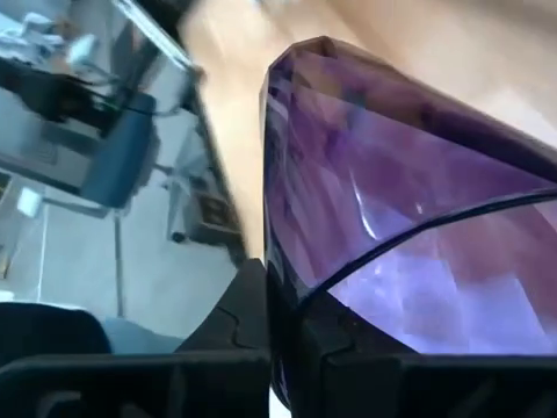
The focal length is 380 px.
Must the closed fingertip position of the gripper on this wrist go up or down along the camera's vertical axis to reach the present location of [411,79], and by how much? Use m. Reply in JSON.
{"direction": "up", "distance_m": 0.119}

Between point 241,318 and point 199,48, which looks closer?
point 241,318

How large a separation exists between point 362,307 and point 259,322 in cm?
22.0

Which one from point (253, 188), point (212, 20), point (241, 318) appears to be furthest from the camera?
point (212, 20)

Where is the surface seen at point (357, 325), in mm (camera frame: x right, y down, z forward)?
(14, 21, 70)

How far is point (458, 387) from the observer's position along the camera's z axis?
39 mm

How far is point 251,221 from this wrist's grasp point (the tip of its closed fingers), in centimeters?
27.1

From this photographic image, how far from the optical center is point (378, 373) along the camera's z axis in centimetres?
4.9

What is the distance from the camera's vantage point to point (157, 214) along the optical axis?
2.013 metres

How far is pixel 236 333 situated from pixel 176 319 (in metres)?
1.692

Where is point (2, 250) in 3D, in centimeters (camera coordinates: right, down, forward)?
(-305.1, 45.7, 388.1)

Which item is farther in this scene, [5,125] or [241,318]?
[5,125]

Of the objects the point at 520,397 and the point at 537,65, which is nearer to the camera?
the point at 520,397

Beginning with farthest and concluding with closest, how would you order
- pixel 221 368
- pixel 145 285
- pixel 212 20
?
pixel 145 285, pixel 212 20, pixel 221 368

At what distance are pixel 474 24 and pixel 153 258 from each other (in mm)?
1848

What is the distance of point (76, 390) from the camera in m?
0.034

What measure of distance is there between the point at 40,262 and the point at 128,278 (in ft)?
5.583

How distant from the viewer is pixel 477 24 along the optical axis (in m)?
0.275

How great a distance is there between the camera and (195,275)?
163.1 centimetres

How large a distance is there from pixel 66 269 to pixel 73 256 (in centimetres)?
13.0

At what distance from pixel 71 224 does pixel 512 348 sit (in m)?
3.276

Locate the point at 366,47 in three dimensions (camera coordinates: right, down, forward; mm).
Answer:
(76, -142, 339)

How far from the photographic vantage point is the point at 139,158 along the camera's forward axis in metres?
1.449

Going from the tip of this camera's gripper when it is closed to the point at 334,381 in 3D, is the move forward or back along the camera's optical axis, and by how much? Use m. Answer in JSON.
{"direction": "back", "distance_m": 0.048}

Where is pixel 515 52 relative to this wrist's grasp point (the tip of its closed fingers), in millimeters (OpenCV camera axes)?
(150, -118, 144)

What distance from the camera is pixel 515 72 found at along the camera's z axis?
0.250m

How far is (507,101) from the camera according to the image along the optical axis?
24.9cm
